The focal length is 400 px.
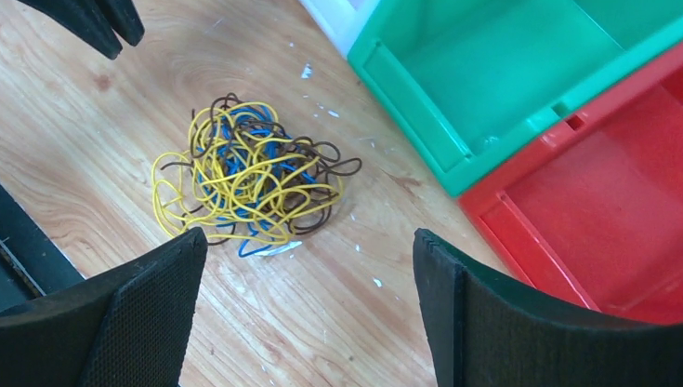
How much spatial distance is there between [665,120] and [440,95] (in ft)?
0.485

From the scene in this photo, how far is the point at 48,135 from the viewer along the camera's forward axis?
0.317 metres

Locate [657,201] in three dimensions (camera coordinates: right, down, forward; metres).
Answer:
(0.202, 0.005, 0.262)

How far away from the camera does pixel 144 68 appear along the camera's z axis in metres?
0.323

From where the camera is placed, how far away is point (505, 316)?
2.98 inches

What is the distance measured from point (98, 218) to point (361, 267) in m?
0.202

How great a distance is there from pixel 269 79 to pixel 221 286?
0.160 meters

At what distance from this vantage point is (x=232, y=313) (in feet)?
0.886

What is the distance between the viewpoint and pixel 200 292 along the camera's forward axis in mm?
275

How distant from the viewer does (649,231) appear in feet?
0.848

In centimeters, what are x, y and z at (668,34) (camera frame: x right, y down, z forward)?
(16.6, -8.1, 20.7)

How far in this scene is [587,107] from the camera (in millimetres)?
201

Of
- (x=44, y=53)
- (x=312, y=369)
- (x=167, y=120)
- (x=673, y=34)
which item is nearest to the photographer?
(x=673, y=34)

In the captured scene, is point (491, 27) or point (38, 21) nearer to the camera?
point (491, 27)

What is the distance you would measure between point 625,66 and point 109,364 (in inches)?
9.81

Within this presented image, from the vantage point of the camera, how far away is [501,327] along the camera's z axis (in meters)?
0.077

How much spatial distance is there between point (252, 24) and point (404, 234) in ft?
0.688

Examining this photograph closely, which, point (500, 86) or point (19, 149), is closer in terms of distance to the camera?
point (500, 86)

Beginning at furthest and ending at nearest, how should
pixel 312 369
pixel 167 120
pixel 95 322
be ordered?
pixel 167 120 → pixel 312 369 → pixel 95 322

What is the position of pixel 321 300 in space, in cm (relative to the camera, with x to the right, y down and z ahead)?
(-1.4, 7.1, 26.7)

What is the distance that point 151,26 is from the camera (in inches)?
13.11

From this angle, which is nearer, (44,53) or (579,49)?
(579,49)

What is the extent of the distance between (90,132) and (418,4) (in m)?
0.269
